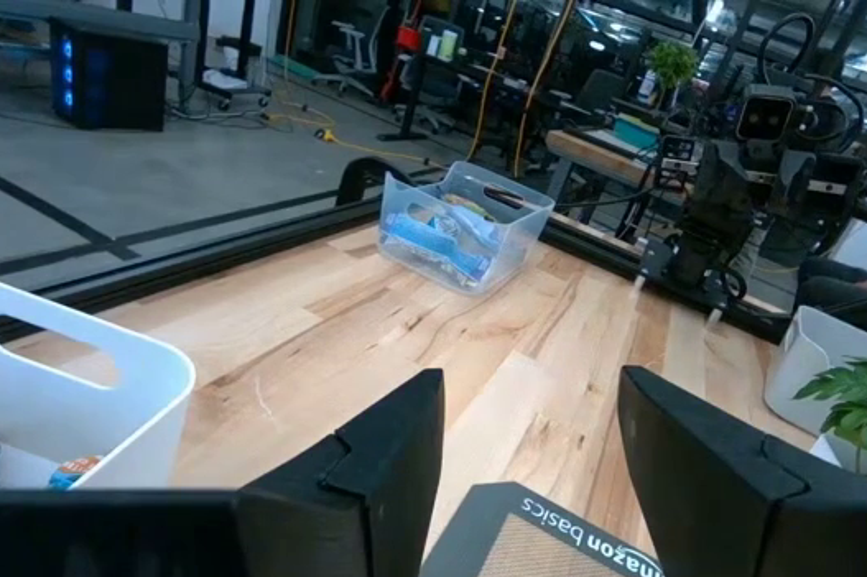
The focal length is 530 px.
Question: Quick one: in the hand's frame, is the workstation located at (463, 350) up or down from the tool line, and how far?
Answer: down 13.6 cm

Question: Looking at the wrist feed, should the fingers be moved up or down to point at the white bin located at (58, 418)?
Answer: down

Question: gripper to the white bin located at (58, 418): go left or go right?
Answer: left

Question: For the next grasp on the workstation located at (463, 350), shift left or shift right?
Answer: left

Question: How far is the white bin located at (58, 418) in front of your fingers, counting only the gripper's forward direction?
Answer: 10.2 cm

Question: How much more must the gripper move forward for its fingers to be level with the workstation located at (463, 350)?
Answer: 30.9 cm

